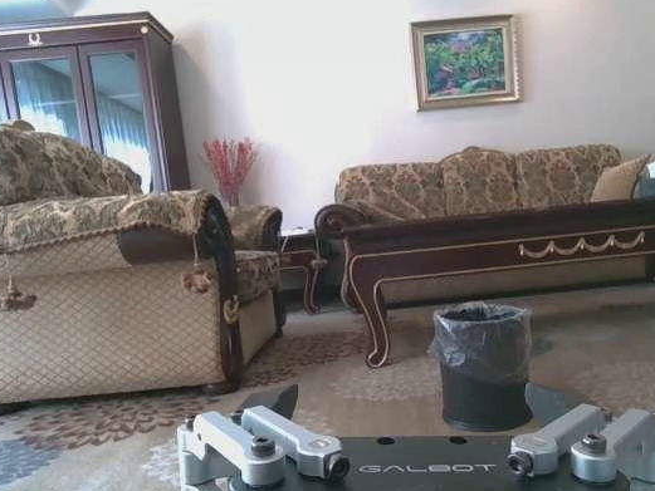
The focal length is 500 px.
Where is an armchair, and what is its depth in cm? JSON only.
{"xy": [108, 288], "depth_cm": 152.1}
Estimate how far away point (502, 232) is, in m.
1.728
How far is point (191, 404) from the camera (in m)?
1.545
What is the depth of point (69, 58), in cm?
326.1
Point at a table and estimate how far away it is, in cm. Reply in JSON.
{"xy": [572, 239], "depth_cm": 174.5}
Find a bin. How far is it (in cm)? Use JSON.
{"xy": [483, 363], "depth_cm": 112.8}
